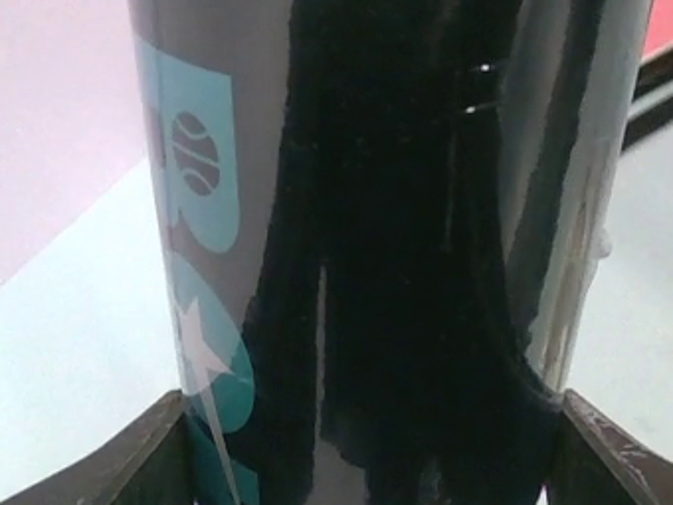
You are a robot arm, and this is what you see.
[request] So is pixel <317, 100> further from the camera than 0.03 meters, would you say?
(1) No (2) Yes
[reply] (2)
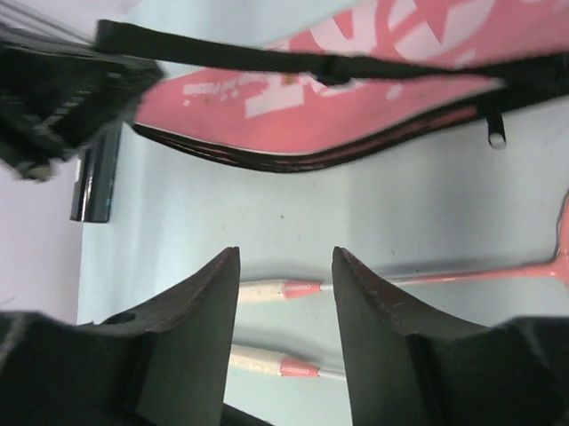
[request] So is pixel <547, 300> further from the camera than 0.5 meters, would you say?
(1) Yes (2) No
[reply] (2)
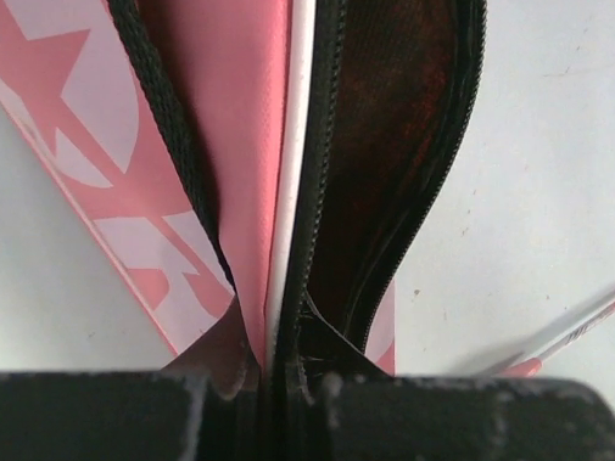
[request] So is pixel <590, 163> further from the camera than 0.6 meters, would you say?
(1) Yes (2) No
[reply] (2)
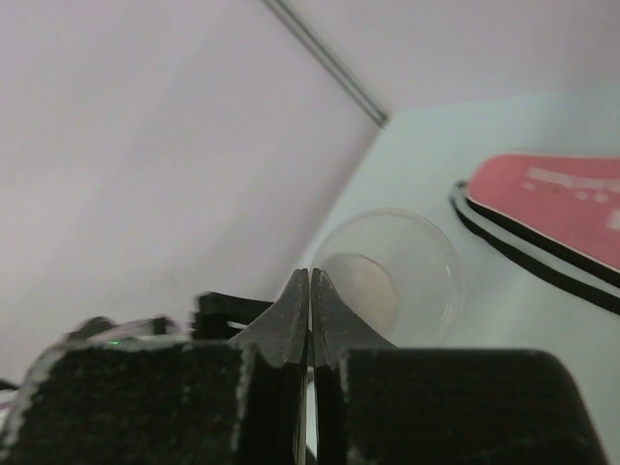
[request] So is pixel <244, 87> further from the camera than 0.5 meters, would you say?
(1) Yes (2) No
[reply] (1)
